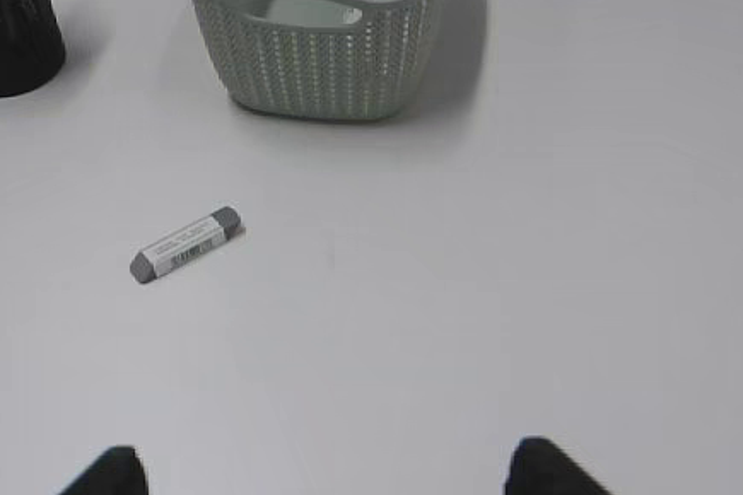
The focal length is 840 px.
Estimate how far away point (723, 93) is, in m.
0.52
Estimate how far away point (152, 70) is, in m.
0.56
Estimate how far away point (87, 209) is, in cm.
47.6
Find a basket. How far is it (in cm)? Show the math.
Position in the image: (313, 34)
Opposite edges: (204, 37), (434, 37)
Size in pixels = 434 − 204 = 230 px
Real size ≈ 13.4 cm
Depth = focal length × real size / size in pixels = 840 × 13.4 / 230 = 48.9 cm
